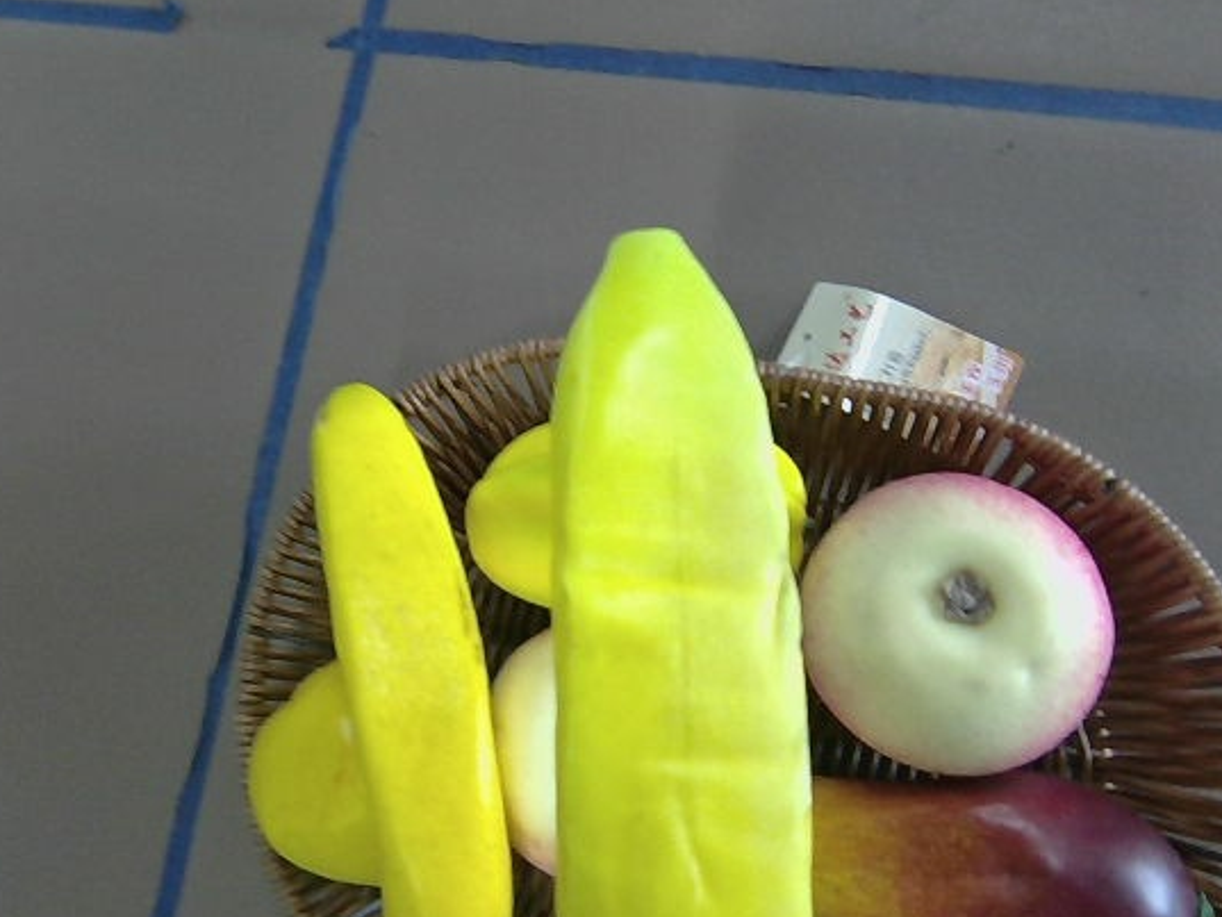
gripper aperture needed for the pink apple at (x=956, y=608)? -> about 8.0 centimetres
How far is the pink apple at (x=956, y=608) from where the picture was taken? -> about 26.5 centimetres
